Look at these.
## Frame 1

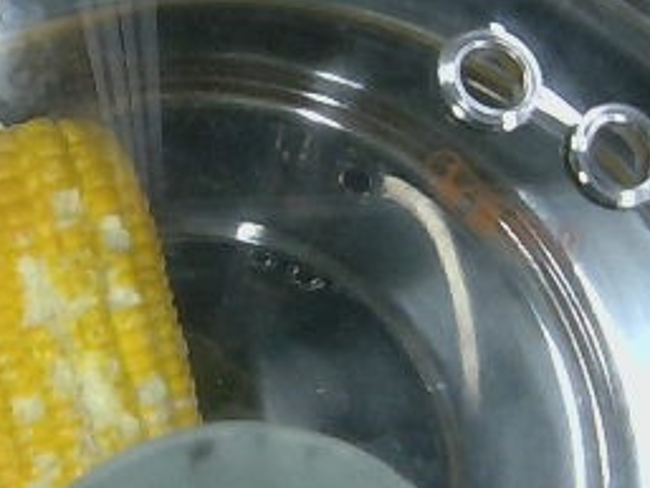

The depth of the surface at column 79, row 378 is 0.223 m.
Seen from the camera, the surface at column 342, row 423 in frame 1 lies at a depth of 0.291 m.
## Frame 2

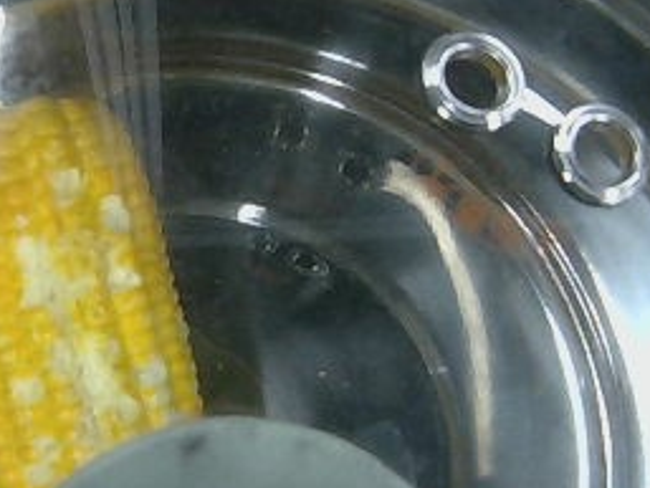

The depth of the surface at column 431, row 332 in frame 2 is 0.282 m.
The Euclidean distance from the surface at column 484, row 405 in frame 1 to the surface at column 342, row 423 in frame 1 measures 0.034 m.
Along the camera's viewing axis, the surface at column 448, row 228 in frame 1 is 0.268 m out.
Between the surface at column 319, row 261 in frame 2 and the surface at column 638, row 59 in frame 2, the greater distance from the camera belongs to the surface at column 319, row 261 in frame 2.
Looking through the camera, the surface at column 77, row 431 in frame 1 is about 0.223 m away.
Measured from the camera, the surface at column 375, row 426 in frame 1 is 0.291 m away.
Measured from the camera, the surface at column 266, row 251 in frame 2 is 0.281 m away.
